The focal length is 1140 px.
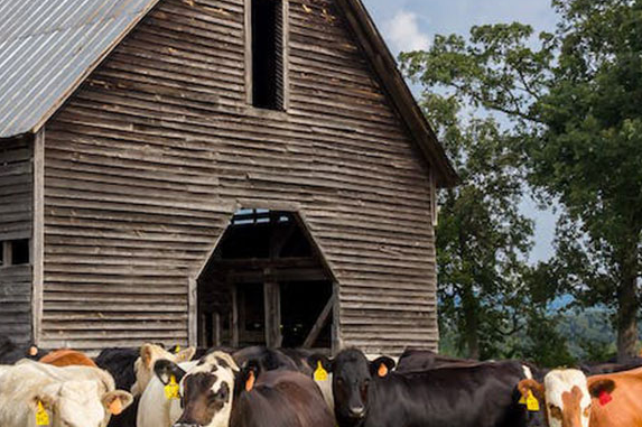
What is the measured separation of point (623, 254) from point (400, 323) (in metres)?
14.4

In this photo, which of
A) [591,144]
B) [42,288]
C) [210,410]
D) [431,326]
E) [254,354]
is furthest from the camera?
[591,144]

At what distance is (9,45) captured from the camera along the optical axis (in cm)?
1858

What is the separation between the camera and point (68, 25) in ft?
59.4

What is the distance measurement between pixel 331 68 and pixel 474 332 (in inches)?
748

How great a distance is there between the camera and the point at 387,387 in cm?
992

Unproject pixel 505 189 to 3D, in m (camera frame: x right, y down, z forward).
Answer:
(6.08, -0.80, 38.57)

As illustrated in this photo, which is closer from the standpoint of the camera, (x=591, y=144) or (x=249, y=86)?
(x=249, y=86)

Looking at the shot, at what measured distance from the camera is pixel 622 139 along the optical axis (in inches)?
1162

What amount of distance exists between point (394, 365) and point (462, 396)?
0.89m

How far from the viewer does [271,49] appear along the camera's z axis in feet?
67.0

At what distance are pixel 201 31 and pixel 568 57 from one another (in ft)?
64.3

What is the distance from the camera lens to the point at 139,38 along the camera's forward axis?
1757 centimetres

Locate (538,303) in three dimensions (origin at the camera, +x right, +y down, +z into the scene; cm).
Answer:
(682, 281, 3702)

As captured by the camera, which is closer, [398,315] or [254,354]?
[254,354]

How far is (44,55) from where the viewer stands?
1741 centimetres

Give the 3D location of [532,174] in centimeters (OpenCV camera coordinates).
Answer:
(614, -116, 3404)

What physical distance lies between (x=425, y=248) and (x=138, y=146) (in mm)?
7012

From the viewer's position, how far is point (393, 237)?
849 inches

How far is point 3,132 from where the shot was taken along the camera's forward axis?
15585mm

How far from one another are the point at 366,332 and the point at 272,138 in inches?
158

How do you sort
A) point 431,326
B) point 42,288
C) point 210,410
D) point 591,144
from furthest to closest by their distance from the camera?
point 591,144 → point 431,326 → point 42,288 → point 210,410

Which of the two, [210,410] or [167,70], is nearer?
[210,410]
